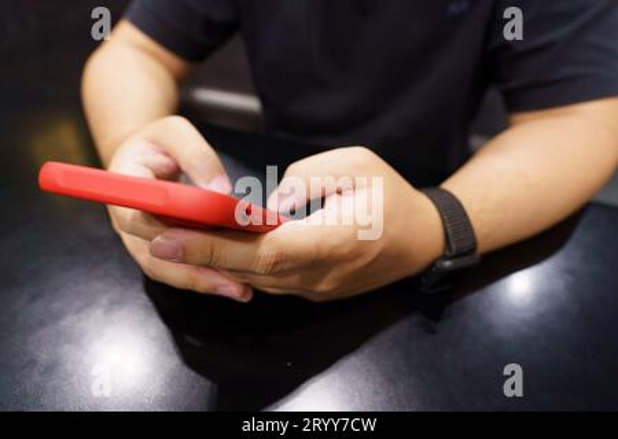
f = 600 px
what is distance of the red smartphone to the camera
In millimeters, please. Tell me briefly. 306 mm from the camera.
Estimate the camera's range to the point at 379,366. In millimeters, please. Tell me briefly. Approximately 419 mm.
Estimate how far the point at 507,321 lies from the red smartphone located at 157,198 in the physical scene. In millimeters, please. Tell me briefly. Close to 281 mm.
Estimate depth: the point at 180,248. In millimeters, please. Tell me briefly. I'd estimate 370 mm.
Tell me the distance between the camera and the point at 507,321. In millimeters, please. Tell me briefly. The depth is 447 mm.
